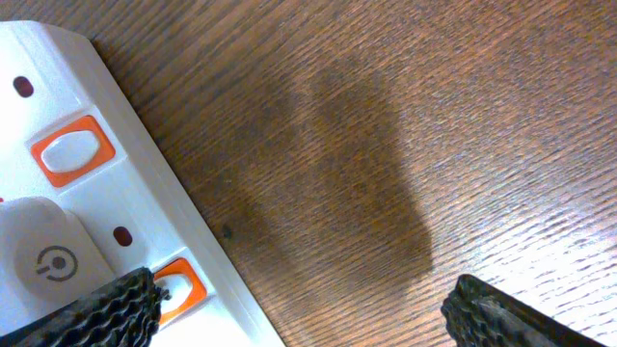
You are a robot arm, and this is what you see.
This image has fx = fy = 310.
Input: Nearer to camera: the surface at (93, 275), or the surface at (221, 74)?
Output: the surface at (93, 275)
Input: Give me the range from the camera to the surface at (476, 233).
Output: 103 mm
Input: Depth of the surface at (201, 236) from the viewer?
Output: 108 mm
Input: How far back from the lens is the surface at (334, 273)?
Output: 114 mm
Input: Let me know the depth of the surface at (105, 86).
Output: 104 mm
Input: what depth is the surface at (128, 172) at
Output: 97 mm
